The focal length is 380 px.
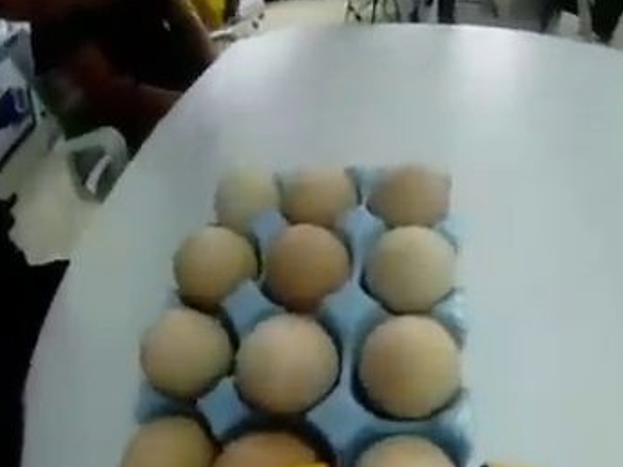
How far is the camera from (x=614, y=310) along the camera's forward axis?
153 mm

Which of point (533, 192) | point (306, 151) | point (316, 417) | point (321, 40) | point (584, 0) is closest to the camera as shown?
point (316, 417)

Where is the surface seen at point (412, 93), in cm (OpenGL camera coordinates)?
(8.7, 13.4, -33.2)

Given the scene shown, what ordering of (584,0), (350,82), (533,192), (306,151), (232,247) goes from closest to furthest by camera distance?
(232,247), (533,192), (306,151), (350,82), (584,0)

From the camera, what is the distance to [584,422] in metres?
0.12

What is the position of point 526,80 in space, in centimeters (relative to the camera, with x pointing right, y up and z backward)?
(21.1, 17.1, -33.2)

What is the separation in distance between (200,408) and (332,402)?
0.181ft

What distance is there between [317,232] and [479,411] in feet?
0.35

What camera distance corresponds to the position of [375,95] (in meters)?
0.34

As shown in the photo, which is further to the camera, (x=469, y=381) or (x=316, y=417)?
(x=469, y=381)

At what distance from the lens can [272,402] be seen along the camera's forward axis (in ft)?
0.41

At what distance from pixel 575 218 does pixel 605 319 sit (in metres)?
0.08

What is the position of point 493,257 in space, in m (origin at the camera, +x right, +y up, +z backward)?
(0.100, -0.012, -0.193)

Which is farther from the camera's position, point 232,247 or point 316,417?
point 232,247

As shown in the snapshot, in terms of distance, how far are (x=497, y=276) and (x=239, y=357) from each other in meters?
0.14

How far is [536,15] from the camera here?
5.177 feet

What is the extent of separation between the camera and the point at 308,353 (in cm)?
13.1

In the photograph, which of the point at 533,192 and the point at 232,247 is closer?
the point at 232,247

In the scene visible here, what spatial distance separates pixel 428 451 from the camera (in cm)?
10.3

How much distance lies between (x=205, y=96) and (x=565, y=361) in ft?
1.42

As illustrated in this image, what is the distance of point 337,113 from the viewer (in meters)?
0.33

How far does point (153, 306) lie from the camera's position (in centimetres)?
22.3

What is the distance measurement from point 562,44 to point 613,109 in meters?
0.20
